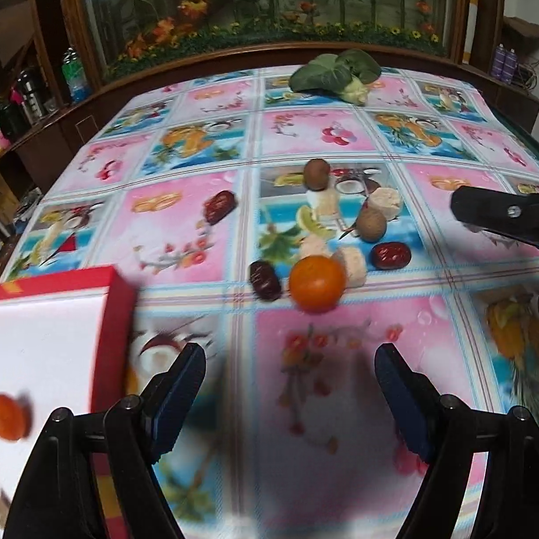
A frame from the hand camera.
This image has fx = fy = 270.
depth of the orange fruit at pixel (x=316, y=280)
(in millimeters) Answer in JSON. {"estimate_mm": 145}
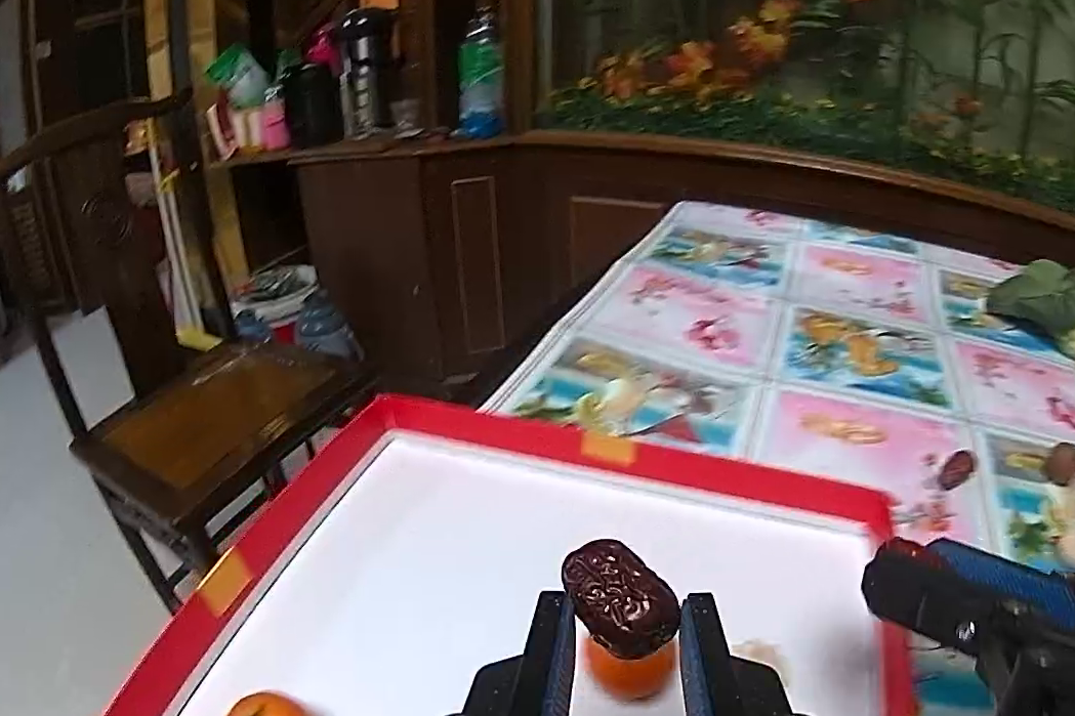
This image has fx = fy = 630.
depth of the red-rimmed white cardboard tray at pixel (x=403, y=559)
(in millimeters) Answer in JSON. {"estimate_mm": 260}
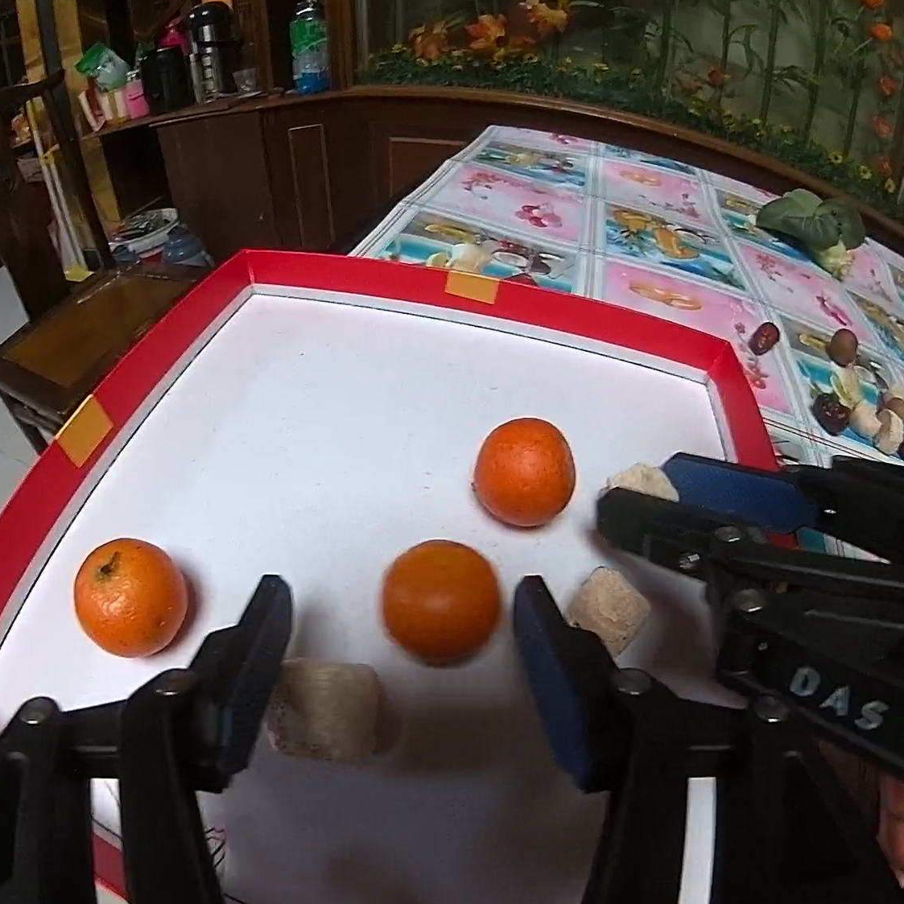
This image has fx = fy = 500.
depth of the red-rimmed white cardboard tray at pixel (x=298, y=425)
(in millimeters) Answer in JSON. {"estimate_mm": 193}
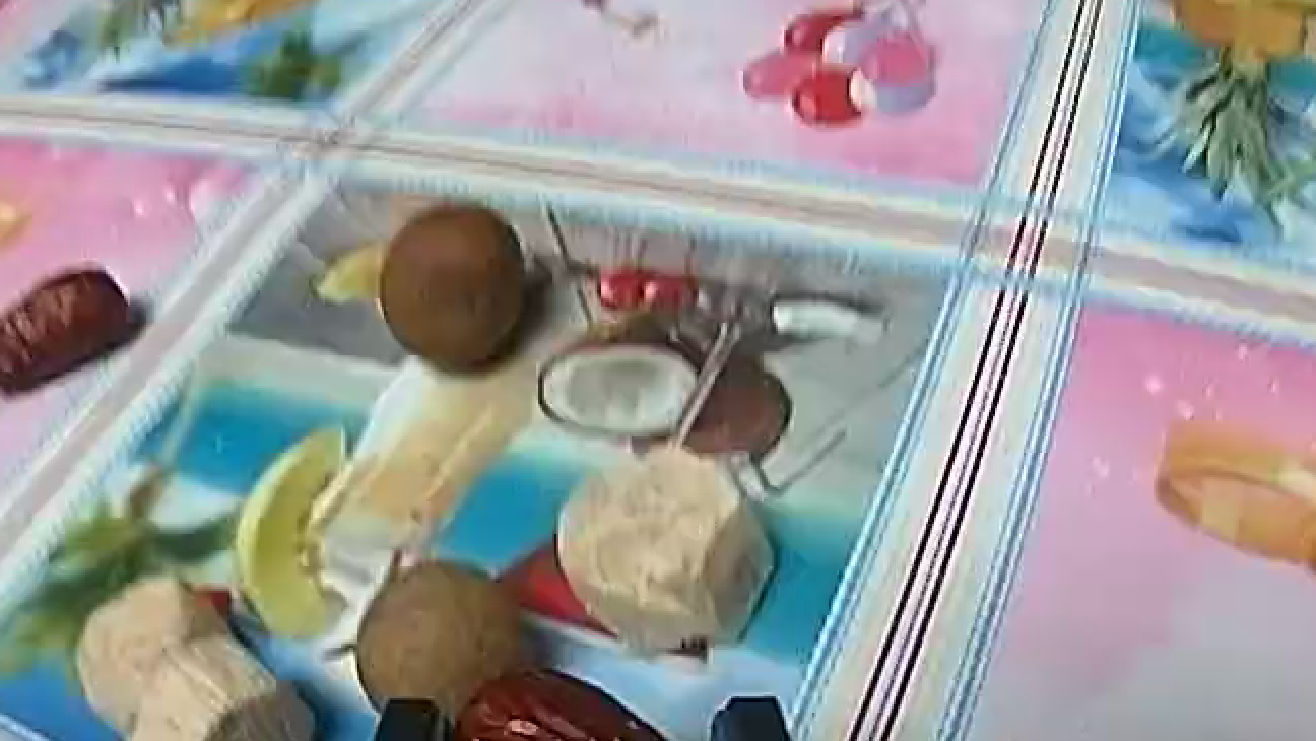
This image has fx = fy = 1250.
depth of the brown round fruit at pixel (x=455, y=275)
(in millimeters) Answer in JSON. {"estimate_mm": 193}
